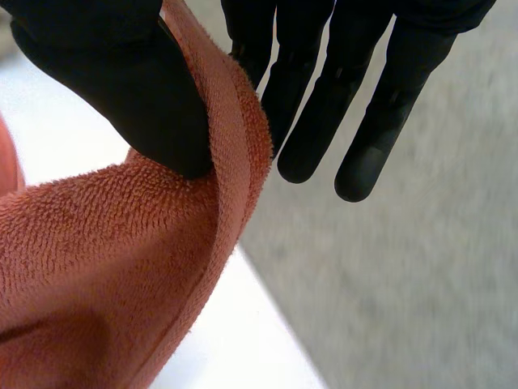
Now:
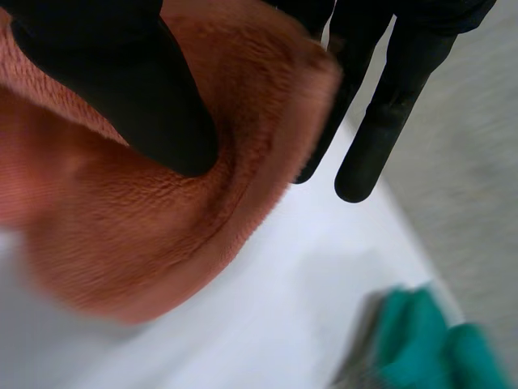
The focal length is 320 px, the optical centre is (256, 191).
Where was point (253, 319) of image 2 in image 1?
out of view
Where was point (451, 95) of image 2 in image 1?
[337, 241]
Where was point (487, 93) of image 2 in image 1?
[363, 241]
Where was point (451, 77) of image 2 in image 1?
[334, 227]
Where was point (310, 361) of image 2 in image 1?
out of view
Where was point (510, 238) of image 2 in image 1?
[406, 372]
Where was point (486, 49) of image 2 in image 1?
[355, 207]
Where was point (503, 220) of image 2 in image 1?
[397, 354]
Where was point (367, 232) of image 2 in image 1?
[274, 377]
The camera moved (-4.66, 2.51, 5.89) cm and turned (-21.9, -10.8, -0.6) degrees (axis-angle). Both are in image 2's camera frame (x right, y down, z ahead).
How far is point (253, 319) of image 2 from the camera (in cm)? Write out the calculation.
Same point in image 1: out of view, so can't triangulate
Depth by eye: about 27.5 cm
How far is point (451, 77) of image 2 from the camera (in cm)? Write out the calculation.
Same point in image 1: (334, 227)
Lens distortion: small
Corrected for the turn = (334, 227) rotated by (21.9, 10.8, 0.6) degrees = (406, 101)
Parallax in x = 406 - 451 = -45 px
Pixels from centre = 406 - 256 = 150 px
Depth = (focal length * move right - pixels from centre * move ahead) / parallax = (320 * (-4.66) - 150 * 5.89) / (-45) = (-1491.2 - 883.5) / (-45) = -2374.7 / (-45) = 52.8 cm
